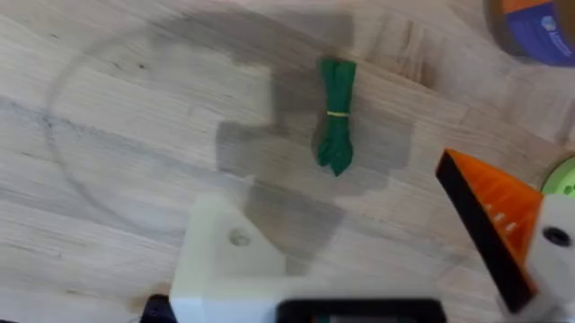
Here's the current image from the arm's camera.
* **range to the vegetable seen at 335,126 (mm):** 301
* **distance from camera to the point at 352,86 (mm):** 300
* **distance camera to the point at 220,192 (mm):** 308
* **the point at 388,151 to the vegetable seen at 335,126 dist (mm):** 61
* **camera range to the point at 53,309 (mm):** 312
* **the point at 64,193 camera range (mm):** 292
